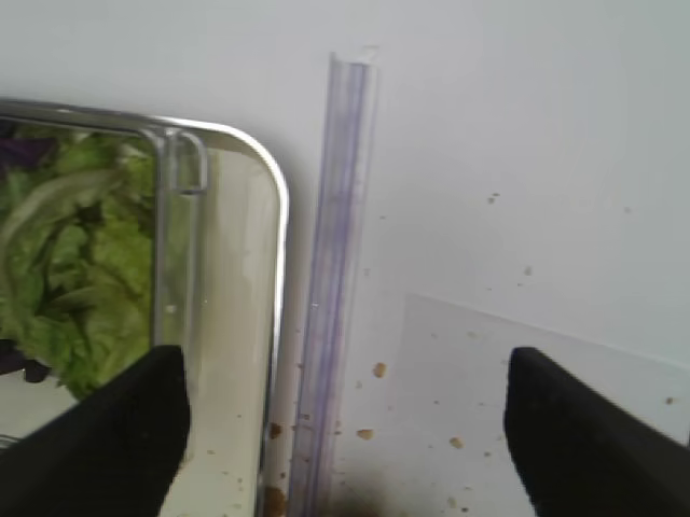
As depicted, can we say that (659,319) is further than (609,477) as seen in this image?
Yes

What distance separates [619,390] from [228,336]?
0.175 metres

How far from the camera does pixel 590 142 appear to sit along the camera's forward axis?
0.694ft

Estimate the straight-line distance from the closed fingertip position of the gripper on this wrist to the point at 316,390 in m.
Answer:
0.133

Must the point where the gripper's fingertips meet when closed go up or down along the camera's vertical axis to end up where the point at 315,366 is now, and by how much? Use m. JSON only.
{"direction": "down", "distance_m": 0.025}

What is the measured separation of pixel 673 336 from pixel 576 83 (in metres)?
0.113

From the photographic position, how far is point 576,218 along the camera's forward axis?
21.8cm

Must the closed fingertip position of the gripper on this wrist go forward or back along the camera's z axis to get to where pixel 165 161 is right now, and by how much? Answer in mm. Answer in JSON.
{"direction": "forward", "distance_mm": 64}

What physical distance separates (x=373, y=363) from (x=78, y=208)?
0.471ft

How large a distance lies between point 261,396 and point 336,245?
82 millimetres

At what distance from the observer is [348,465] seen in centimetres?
25.1

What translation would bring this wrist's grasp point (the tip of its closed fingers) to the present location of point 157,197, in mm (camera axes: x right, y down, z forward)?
(-66, -49, 65)

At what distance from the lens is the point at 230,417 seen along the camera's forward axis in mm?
254

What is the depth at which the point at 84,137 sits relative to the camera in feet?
0.744

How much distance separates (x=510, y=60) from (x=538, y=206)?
0.195ft

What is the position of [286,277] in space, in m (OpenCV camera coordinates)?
(-0.028, 0.016, 0.238)

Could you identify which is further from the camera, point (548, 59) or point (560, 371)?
point (548, 59)

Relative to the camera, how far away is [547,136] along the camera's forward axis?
213mm

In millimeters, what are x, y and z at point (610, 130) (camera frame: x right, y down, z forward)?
(104, -44, 210)

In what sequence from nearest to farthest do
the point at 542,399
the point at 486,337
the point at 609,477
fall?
1. the point at 609,477
2. the point at 542,399
3. the point at 486,337

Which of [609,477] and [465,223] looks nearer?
[609,477]

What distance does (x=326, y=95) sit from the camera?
221 millimetres

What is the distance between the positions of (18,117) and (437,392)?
8.56 inches

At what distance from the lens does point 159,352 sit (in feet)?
0.368

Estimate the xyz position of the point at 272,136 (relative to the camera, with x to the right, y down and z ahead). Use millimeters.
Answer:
(-33, -46, 227)

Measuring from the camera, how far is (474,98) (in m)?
0.214

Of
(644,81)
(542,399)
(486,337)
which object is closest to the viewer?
(542,399)
